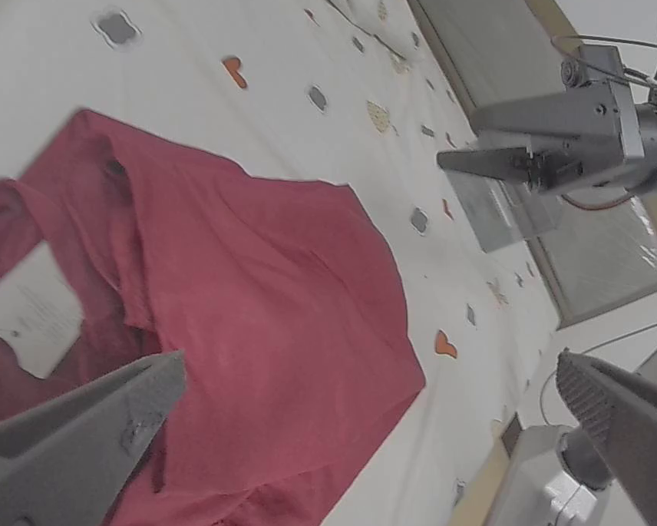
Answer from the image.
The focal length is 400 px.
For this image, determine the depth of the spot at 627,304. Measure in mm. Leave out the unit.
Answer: 911
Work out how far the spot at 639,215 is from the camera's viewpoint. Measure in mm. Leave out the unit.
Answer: 887
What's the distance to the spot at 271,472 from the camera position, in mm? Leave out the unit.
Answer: 197
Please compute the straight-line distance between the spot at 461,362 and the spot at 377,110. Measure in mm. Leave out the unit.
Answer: 406
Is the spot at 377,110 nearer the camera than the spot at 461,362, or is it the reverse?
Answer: spot at 461,362
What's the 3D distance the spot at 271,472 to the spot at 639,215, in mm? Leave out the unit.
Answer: 1120
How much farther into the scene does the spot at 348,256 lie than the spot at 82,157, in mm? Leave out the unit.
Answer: 113
